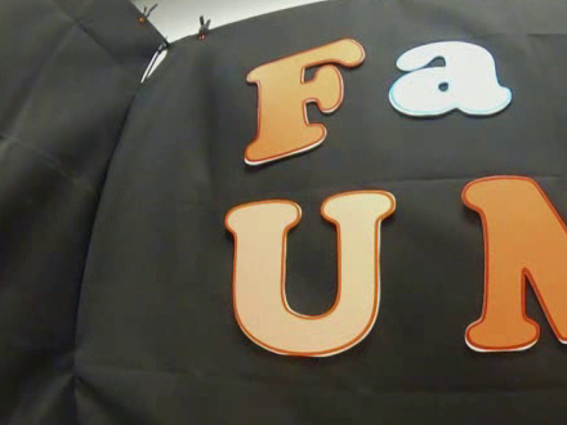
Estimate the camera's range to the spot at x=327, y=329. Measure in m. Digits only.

0.638

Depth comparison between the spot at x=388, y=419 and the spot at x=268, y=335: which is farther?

spot at x=268, y=335

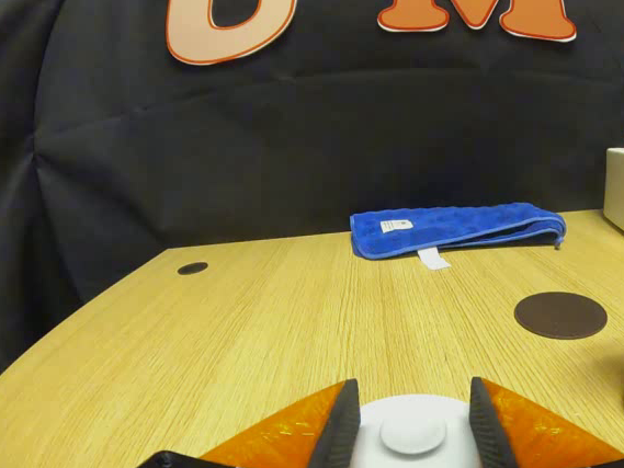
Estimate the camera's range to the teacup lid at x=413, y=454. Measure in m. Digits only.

0.101

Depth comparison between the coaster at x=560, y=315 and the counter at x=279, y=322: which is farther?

counter

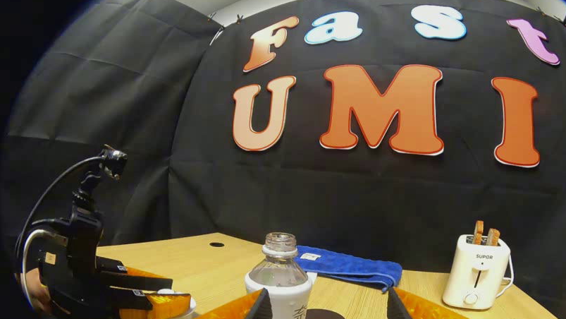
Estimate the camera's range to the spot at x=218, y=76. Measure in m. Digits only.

0.998

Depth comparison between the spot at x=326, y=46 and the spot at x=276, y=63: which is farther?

spot at x=276, y=63

